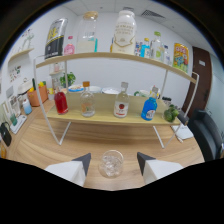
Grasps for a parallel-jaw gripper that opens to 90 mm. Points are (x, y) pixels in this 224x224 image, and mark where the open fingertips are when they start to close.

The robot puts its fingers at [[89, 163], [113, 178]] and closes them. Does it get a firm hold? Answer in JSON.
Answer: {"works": false, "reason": "slips"}

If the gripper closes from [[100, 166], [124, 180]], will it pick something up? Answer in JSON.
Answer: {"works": false, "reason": "finger_hits_object"}

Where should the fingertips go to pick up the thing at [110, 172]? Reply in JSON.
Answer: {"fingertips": [[97, 162], [125, 167]]}

